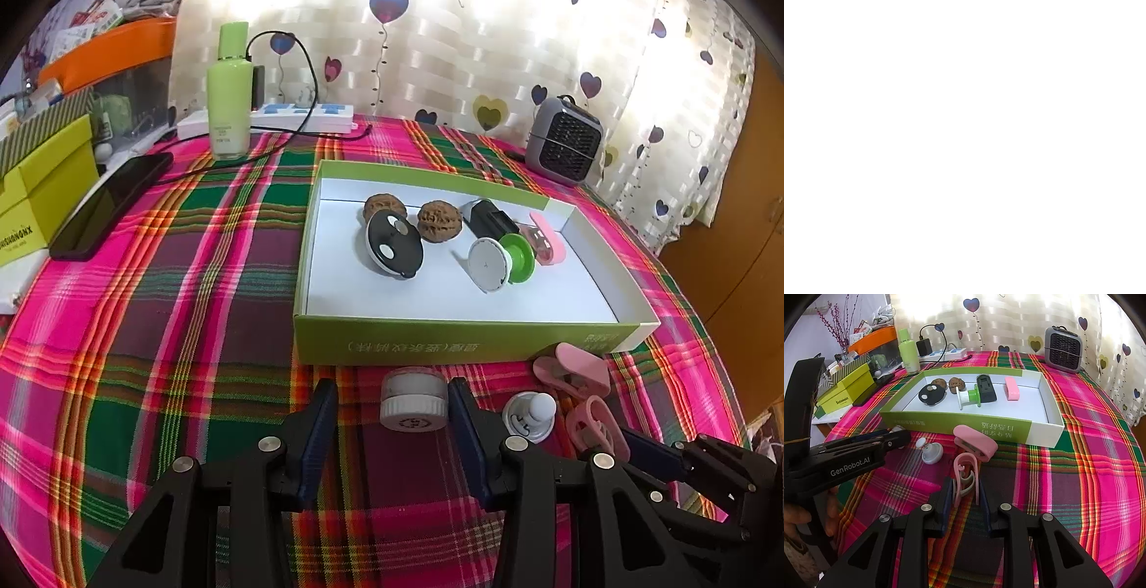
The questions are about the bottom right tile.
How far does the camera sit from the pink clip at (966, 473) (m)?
It's 0.128 meters away.
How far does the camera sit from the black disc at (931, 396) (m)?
It's 0.215 meters away.
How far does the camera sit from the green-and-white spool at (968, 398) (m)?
It's 0.187 meters away.
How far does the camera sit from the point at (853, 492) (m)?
It's 0.136 meters away.
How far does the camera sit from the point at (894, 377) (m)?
It's 0.386 meters away.
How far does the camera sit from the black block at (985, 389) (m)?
It's 0.197 meters away.
